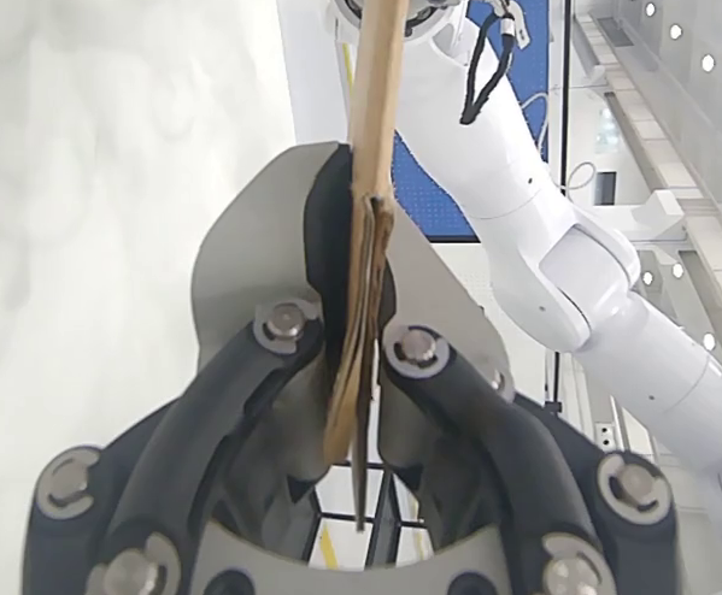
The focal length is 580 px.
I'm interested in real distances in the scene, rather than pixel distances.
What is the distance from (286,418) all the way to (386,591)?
31mm

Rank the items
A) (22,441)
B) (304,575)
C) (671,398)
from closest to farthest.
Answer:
(304,575)
(22,441)
(671,398)

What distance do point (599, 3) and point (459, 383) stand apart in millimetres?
7961

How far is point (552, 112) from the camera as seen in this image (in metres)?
2.821

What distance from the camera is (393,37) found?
10.0 cm

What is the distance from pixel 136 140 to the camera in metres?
0.372

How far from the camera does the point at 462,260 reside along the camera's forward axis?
3.634 m

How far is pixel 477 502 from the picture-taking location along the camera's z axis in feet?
0.267

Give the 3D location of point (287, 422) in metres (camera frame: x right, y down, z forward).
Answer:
(-0.011, 0.018, 0.091)

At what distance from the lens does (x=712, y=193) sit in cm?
569.7

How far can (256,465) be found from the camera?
87 millimetres

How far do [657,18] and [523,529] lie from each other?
7.885 metres

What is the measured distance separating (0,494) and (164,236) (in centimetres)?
19.2

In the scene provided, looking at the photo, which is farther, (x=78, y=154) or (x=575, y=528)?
(x=78, y=154)

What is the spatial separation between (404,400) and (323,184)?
1.85 inches

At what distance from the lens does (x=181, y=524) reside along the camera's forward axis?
6.9cm

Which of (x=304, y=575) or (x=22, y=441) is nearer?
(x=304, y=575)

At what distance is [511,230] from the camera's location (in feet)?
1.485

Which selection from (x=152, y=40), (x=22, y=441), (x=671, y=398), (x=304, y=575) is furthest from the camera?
(x=671, y=398)

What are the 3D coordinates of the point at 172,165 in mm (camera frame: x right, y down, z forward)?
(-140, -97, 419)

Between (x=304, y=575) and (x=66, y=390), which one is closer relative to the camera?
(x=304, y=575)

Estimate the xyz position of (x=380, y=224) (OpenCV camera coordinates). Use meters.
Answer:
(0.004, -0.014, 0.109)

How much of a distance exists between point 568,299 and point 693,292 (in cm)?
617.3
